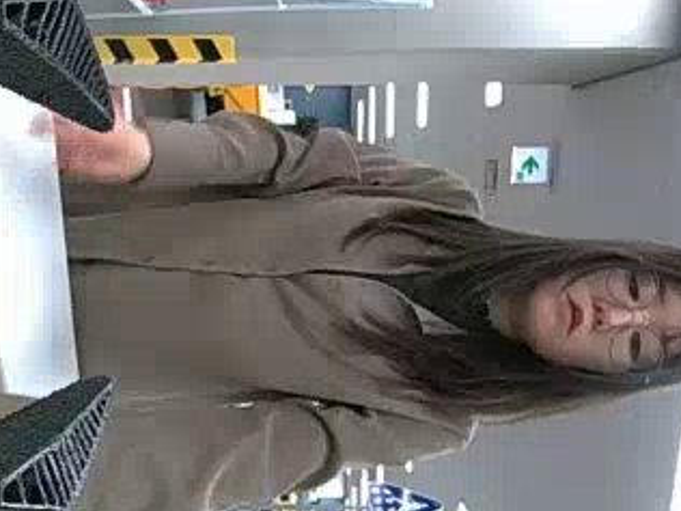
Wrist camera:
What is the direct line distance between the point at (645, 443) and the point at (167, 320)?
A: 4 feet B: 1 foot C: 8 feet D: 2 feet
C: 8 feet
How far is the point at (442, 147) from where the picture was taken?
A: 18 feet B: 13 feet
A: 18 feet
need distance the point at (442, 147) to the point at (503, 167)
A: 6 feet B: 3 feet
A: 6 feet
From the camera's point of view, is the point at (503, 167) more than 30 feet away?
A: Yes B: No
B: No
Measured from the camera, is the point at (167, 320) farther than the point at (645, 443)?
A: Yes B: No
B: No
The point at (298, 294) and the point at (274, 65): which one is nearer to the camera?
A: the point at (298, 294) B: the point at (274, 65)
A: the point at (298, 294)
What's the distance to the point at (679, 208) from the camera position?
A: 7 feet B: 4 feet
A: 7 feet
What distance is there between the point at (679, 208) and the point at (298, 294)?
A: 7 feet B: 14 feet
A: 7 feet
